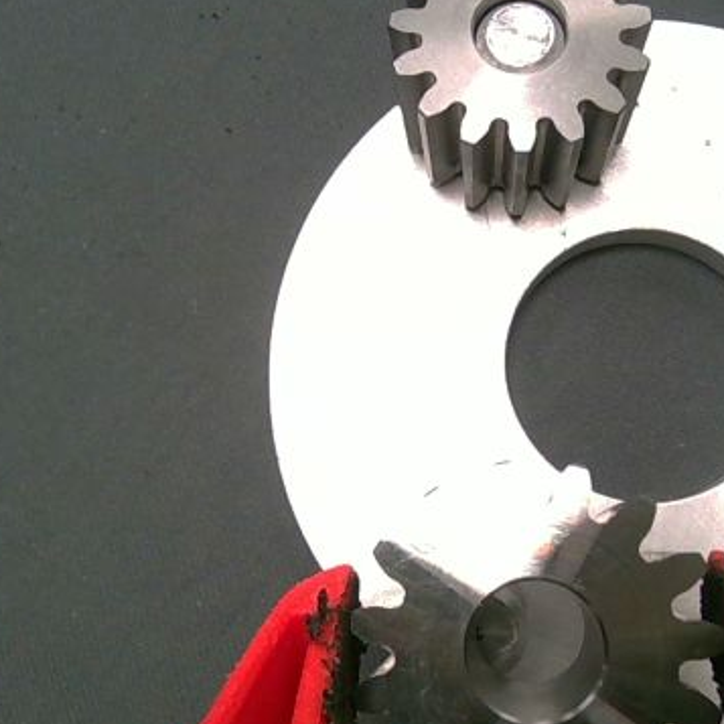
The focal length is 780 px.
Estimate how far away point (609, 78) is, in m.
0.13
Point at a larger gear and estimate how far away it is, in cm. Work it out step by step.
Position in the image: (534, 690)
Endpoints: (369, 711), (715, 653)
Span in the image = √((715 − 369)² + (711 − 653)²) = 351 px
Actual span ≈ 3.8 cm
Depth = focal length × actual span ÷ span in the image = 780 × 3.8 ÷ 351 = 8.4 cm
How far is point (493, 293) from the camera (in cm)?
14.7
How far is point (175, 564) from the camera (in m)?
0.14
